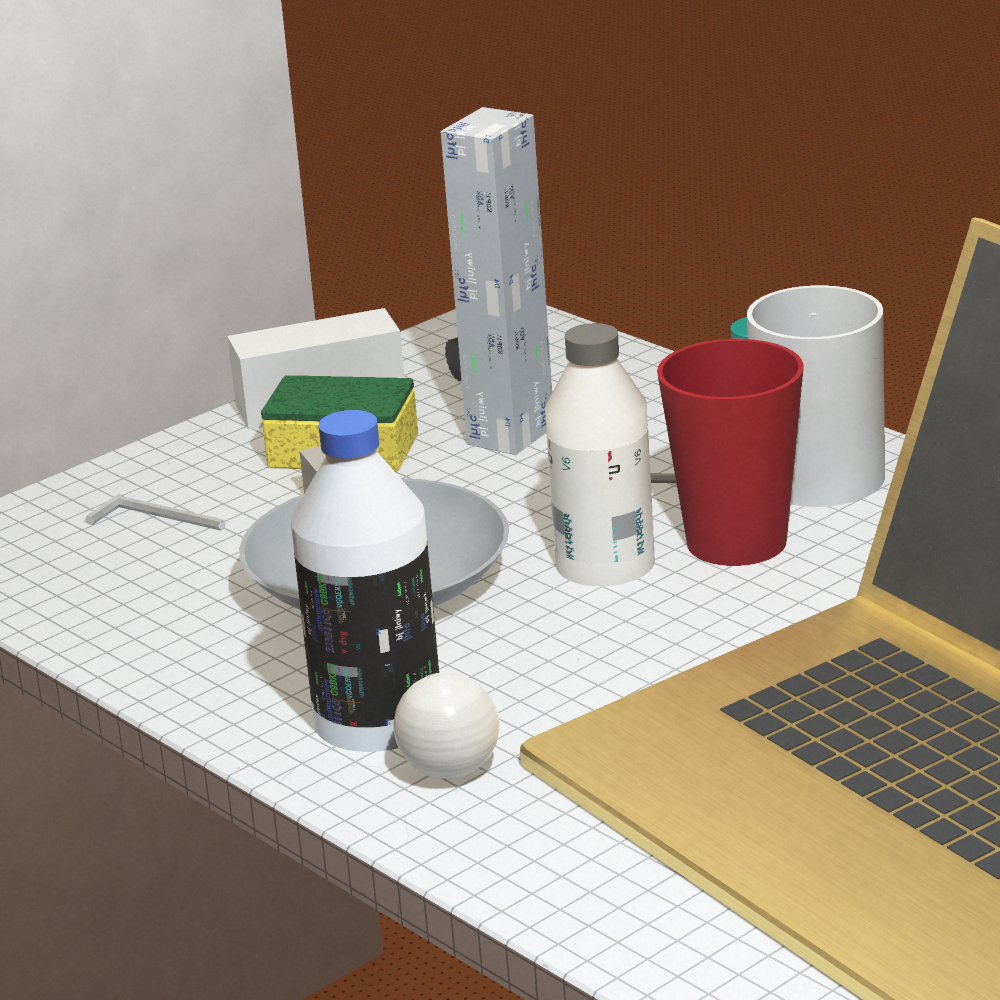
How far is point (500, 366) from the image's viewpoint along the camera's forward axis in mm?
1810

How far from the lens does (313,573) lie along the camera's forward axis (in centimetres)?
149.0

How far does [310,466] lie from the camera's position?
177.1 centimetres

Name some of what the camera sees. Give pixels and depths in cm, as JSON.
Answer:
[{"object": "ball", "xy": [446, 725], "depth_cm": 146.6}, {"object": "bottle", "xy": [599, 464], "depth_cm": 163.7}]

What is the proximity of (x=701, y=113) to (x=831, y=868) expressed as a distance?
3.195 metres

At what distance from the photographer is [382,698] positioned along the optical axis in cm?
151.4

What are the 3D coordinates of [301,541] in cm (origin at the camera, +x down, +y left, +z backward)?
(2.1, 10.1, -148.8)

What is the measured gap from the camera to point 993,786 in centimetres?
143.3

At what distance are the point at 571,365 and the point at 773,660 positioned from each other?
208 mm

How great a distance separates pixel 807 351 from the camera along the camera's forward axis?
5.568 feet

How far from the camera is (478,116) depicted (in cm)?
177.6

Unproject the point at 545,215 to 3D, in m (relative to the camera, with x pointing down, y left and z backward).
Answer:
(-0.404, -0.065, -4.139)

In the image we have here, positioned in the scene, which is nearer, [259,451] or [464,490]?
[464,490]

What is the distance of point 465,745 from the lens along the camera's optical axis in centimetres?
147.0

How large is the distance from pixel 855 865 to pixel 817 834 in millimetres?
32

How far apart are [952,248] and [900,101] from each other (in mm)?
605

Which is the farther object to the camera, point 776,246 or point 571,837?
point 776,246

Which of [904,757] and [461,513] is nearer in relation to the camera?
[904,757]
